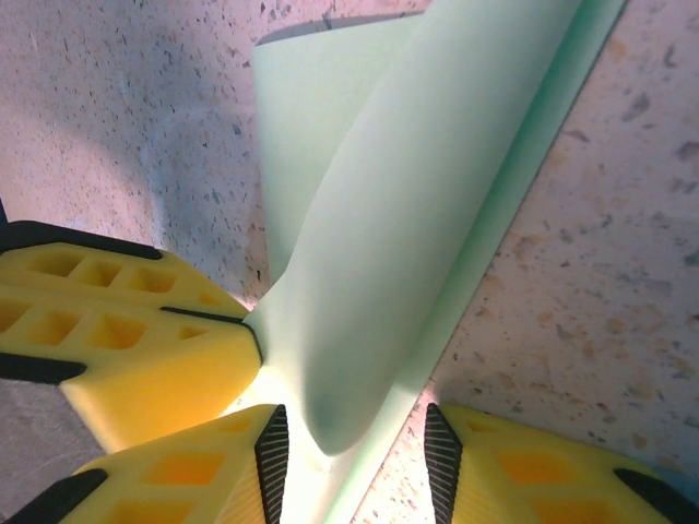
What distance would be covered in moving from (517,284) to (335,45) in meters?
0.058

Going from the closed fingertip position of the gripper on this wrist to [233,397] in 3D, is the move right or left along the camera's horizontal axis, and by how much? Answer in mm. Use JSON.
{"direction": "left", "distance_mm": 30}

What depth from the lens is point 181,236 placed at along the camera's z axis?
0.537 ft

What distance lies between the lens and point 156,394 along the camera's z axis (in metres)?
0.088

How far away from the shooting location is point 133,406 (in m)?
0.085

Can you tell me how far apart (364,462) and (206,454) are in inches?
2.38

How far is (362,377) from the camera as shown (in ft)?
0.329

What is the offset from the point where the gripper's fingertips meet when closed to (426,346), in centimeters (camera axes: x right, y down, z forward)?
(1.4, -1.8, -0.3)

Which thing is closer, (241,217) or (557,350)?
(557,350)

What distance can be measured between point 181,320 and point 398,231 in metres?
0.054

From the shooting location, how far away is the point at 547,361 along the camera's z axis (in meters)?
0.071

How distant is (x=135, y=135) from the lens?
0.169 meters

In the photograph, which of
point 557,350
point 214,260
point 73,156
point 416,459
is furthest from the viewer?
point 73,156

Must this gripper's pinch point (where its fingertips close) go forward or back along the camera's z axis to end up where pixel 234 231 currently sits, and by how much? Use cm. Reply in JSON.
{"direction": "forward", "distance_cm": 4.1}

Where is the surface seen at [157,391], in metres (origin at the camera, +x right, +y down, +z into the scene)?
(-0.040, 0.026, 0.088)

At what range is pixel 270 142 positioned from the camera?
4.23 inches

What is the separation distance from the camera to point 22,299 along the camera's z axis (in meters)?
0.091

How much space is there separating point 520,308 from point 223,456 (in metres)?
0.054

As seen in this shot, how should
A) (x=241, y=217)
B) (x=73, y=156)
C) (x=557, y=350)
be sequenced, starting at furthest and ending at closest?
(x=73, y=156)
(x=241, y=217)
(x=557, y=350)

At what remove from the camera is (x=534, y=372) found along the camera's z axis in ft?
0.242

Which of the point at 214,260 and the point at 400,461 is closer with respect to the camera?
the point at 400,461

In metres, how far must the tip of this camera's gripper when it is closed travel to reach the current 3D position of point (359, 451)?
0.031

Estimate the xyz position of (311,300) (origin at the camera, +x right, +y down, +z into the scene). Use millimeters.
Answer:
(-9, 8, 98)

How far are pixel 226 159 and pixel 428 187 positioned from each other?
72 mm

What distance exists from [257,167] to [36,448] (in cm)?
7.9

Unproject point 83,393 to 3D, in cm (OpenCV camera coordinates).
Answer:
(-4.9, 2.3, 7.8)

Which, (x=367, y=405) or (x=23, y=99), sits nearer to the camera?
(x=367, y=405)
